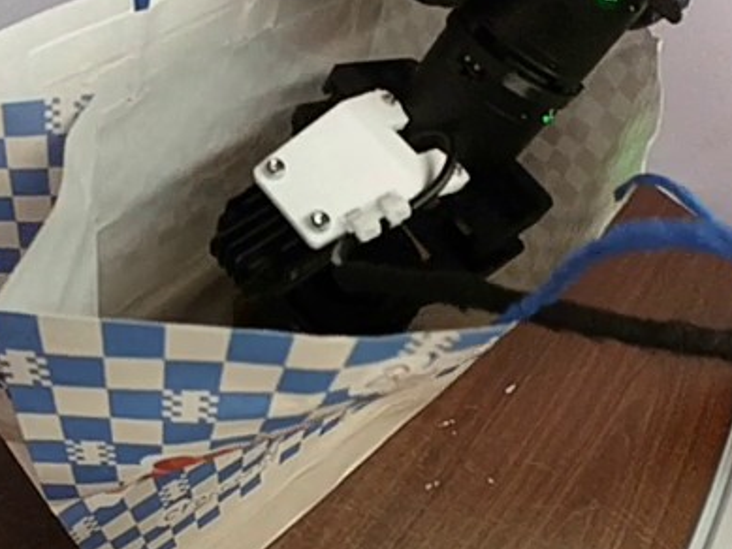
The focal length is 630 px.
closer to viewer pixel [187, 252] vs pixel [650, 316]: Pixel [187, 252].
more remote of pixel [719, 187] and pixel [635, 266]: Pixel [719, 187].
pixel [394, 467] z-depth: 39.3 cm.
